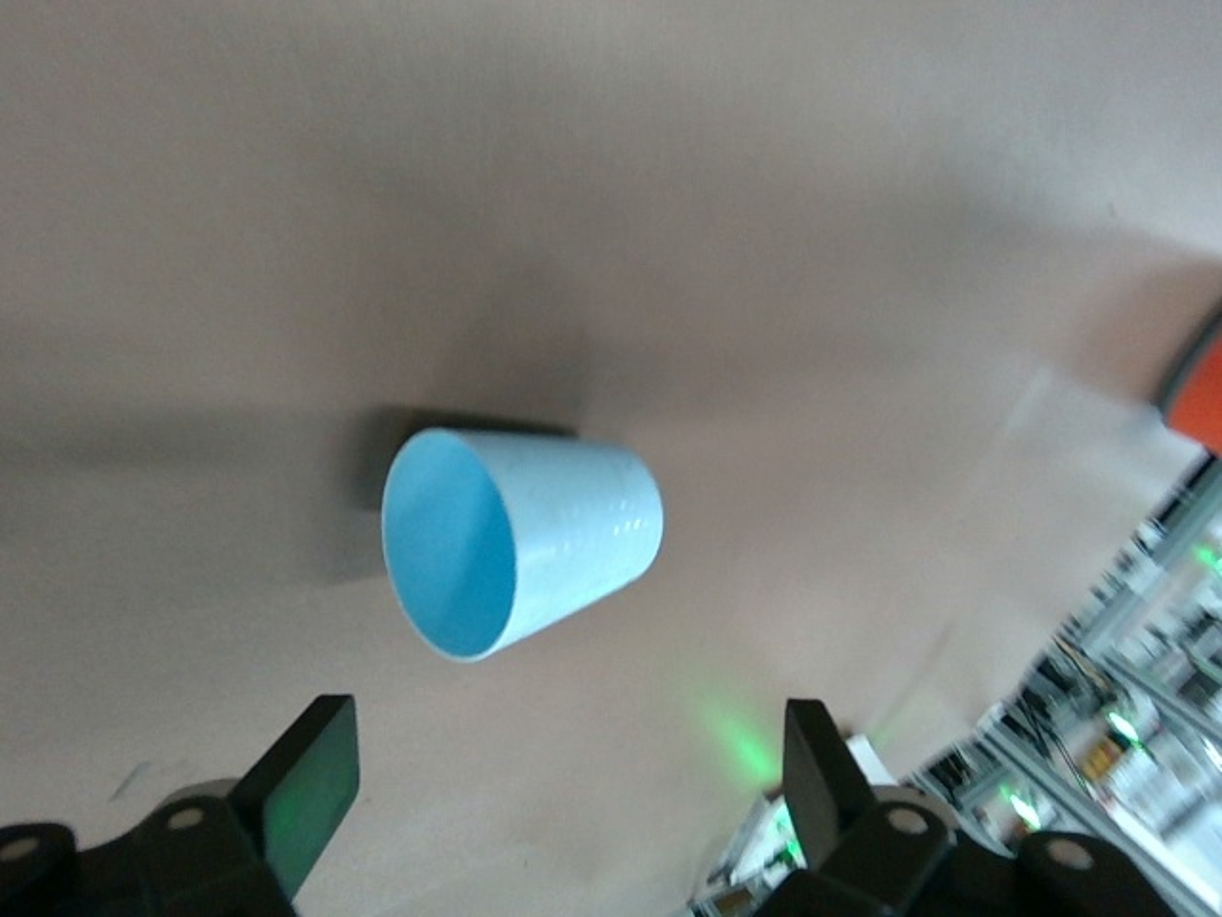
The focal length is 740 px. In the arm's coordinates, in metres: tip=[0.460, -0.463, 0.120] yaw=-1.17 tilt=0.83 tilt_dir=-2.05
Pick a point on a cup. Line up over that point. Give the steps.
Cup: at (520, 539)
Going straight down, the gripper lands at: (359, 453)
Error right in the image ≈ 0.026 m
Error up in the image ≈ -0.006 m
Image right, in the arm's axes = (cos(yaw), sin(yaw)) = (cos(-1.17), sin(-1.17)) = (0.390, -0.921)
Image up, in the arm's axes = (-sin(yaw), cos(yaw)) = (0.921, 0.390)
Move = error right × image right + error up × image up = 0.026 × (0.390, -0.921) + (-0.006) × (0.921, 0.390) = (0.005, -0.026) m
Target = tip + move = (0.460, -0.463) + (0.005, -0.026) = (0.465, -0.489) m
Distance to move = √(0.005² + (-0.026)²) = 0.026 m
Lined up before the move (within 0.02 m)? 0.026 ≥ 0.02, so no
